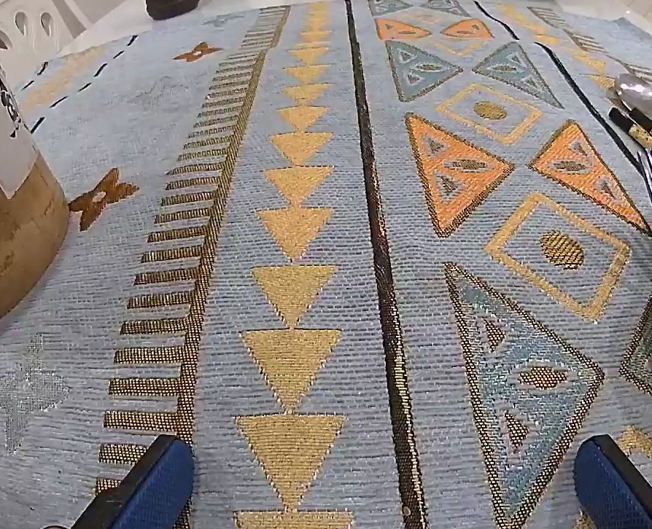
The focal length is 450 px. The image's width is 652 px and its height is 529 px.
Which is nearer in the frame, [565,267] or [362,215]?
[565,267]

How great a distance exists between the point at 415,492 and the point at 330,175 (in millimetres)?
128

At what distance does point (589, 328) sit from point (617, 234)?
0.169ft

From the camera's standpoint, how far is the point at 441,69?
25.2 cm

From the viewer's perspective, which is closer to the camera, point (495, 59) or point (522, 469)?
point (522, 469)

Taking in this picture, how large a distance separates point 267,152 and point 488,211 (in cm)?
10.1

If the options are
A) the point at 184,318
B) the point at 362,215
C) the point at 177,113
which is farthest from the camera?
the point at 177,113

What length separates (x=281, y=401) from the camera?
0.390 ft

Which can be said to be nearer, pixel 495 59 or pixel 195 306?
pixel 195 306

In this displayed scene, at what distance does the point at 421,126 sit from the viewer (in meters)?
0.21

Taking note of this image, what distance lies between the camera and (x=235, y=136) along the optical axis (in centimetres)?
21.5

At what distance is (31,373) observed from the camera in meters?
0.13

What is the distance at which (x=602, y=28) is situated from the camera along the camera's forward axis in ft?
1.17

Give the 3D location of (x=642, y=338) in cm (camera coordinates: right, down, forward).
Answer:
(10.2, 2.2, 11.8)

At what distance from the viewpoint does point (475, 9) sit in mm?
375

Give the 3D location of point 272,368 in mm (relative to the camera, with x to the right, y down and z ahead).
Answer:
(-16, 29, 126)

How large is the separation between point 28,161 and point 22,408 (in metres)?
0.10

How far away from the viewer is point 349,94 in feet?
0.77

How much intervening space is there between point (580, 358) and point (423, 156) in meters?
0.11

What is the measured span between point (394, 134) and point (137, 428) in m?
0.16

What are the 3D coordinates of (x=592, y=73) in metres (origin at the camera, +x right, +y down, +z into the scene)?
(0.178, -0.139, 0.252)

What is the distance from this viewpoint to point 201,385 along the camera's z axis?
0.12 meters

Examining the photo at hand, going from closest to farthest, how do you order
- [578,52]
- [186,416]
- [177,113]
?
[186,416] < [177,113] < [578,52]
